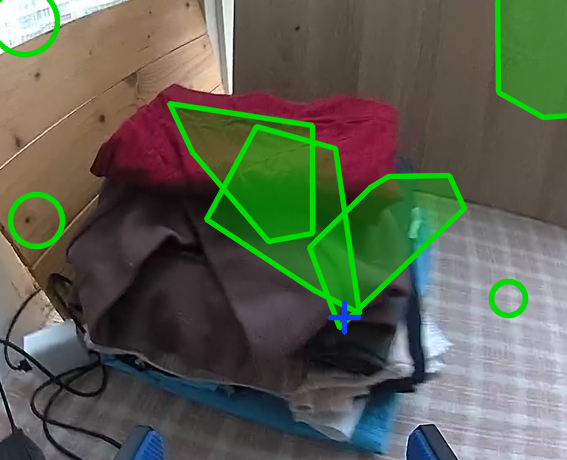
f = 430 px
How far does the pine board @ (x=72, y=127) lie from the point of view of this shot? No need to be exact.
Around 385 mm.
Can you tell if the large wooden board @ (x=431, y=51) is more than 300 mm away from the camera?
Yes.
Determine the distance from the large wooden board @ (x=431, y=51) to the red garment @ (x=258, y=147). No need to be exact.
Around 301 mm.
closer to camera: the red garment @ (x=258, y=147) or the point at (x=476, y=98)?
The red garment @ (x=258, y=147).
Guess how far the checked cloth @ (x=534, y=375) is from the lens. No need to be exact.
Around 323 mm.
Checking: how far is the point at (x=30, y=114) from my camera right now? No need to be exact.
Around 331 mm.
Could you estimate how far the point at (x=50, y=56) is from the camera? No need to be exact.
Around 348 mm.
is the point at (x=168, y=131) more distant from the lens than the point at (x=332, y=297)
Yes.
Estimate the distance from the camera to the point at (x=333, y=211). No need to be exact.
Around 270 mm.
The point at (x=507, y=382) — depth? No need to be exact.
Around 320 mm.
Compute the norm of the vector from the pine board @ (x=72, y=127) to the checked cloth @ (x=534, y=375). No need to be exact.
Around 502 mm.
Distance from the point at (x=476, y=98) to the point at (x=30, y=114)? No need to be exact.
Around 484 mm.
